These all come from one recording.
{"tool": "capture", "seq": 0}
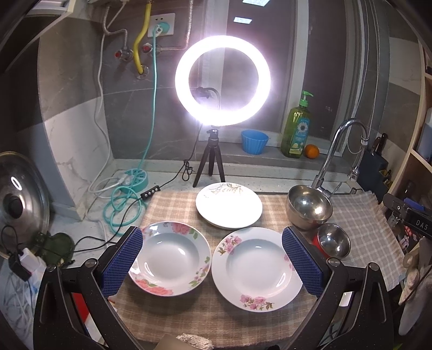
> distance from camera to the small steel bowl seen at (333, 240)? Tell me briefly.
Roughly 338 mm.
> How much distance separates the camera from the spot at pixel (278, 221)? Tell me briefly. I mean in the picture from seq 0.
The depth is 429 mm.
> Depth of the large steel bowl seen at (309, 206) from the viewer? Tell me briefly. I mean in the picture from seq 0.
Looks like 429 mm.
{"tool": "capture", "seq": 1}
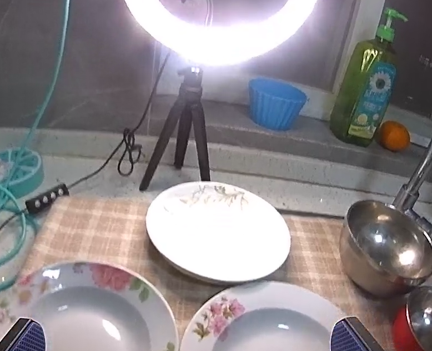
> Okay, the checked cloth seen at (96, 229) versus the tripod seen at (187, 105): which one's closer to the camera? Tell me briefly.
The checked cloth.
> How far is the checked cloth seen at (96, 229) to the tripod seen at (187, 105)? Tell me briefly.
~212 mm
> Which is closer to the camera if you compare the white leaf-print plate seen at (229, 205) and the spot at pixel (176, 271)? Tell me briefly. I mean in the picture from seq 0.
The spot at pixel (176, 271), I think.
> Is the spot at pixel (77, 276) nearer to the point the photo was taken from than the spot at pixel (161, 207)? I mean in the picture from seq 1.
yes
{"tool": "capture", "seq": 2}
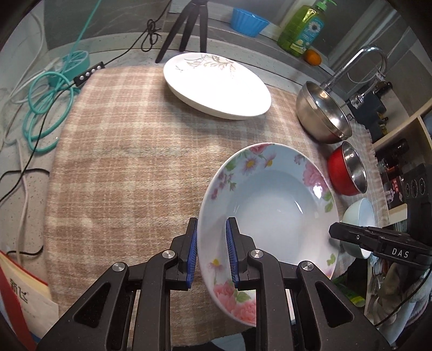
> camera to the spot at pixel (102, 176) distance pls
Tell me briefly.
152 mm, roughly.
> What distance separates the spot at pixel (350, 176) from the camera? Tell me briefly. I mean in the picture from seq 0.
I'd estimate 495 mm.
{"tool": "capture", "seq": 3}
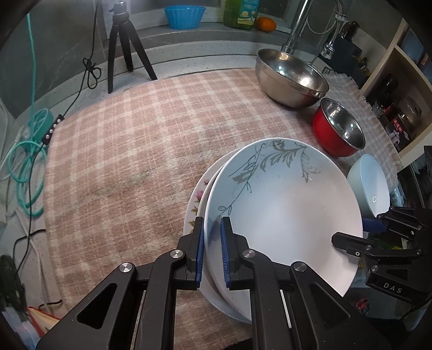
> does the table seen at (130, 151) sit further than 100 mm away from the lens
yes
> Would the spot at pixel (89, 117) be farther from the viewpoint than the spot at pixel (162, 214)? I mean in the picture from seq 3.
yes
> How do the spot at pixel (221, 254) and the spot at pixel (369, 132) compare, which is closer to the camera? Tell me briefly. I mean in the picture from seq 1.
The spot at pixel (221, 254), by the look of it.
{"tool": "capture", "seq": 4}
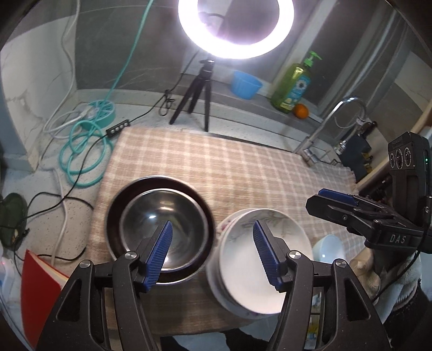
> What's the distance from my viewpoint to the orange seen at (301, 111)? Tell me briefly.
It's roughly 582 mm from the lens.
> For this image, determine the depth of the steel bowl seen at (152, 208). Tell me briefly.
The steel bowl seen at (152, 208) sits about 216 mm away.
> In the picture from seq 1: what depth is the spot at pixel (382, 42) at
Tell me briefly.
554 mm, roughly.
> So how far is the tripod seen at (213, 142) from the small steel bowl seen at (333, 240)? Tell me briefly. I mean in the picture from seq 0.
Close to 453 mm.
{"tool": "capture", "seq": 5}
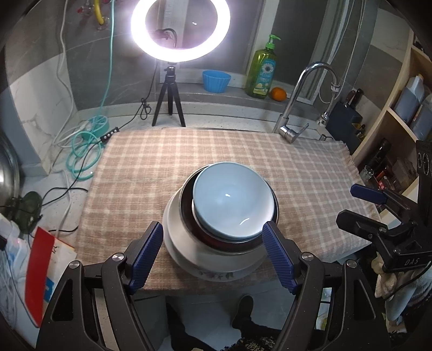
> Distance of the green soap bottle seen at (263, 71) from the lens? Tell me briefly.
Roughly 508 mm.
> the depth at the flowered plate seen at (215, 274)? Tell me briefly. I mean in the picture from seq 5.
230 mm, roughly.
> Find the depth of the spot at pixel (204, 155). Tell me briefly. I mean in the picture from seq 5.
Depth: 424 mm.
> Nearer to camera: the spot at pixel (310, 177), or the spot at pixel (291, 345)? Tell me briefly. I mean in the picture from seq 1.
That's the spot at pixel (291, 345).
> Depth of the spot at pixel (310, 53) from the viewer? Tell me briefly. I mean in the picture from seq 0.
472 mm or so.
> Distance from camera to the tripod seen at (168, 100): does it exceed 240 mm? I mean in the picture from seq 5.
yes
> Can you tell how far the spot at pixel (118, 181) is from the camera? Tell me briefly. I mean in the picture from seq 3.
The camera is 176 mm from the spot at pixel (118, 181).
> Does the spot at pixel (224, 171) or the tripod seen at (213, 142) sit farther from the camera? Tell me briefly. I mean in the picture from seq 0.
The spot at pixel (224, 171) is farther.
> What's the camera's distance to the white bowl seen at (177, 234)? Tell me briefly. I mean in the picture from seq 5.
The white bowl seen at (177, 234) sits about 241 mm away.
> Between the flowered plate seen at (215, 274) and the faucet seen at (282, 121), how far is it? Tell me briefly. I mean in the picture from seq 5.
Approximately 506 mm.
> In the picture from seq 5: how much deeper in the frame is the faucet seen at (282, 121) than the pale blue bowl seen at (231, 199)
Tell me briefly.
The faucet seen at (282, 121) is farther by 293 mm.
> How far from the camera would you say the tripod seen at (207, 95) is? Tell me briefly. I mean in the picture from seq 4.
Looks like 391 mm.
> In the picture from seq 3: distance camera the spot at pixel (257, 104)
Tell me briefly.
Close to 257 mm.
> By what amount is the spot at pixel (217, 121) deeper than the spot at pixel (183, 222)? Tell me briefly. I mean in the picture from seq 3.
60 mm behind.
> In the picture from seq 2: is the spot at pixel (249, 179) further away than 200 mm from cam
no
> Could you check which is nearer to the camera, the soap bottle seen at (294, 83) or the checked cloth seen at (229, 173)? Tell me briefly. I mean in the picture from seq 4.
The checked cloth, I think.
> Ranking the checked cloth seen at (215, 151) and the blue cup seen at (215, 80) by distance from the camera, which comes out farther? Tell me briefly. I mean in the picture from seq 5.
the blue cup
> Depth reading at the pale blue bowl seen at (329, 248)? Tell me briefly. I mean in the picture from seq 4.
I'd say 293 mm.
